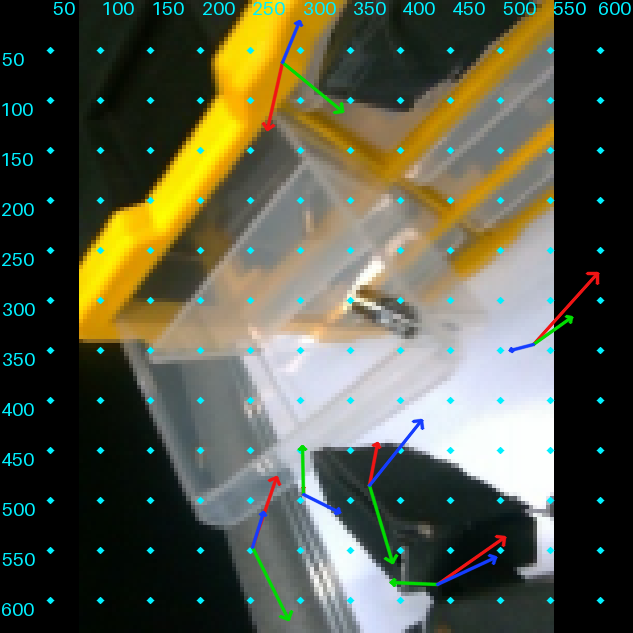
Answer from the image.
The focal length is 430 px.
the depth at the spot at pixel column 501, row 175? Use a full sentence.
From the viewpoint of this photo, the spot at pixel column 501, row 175 is 26.7 centimetres away.
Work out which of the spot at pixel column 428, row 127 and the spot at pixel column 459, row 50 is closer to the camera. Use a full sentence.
Between the spot at pixel column 428, row 127 and the spot at pixel column 459, row 50, the one that comes first in depth is the spot at pixel column 459, row 50.
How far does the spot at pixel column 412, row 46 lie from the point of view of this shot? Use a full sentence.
The distance between the lens and the spot at pixel column 412, row 46 is 7.7 centimetres.
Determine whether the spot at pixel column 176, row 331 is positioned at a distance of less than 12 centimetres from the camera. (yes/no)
No.
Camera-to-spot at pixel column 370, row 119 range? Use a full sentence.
The distance between the camera and the spot at pixel column 370, row 119 comes out to 17.9 centimetres.
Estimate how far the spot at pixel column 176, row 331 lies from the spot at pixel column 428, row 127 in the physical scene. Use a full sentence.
The Euclidean distance from the spot at pixel column 428, row 127 to the spot at pixel column 176, row 331 measures 14.4 centimetres.
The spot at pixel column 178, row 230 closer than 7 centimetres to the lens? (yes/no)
No.
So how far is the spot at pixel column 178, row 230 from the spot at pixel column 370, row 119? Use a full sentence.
The estimated distance from the spot at pixel column 370, row 119 to the spot at pixel column 178, row 230 is 9.1 centimetres.
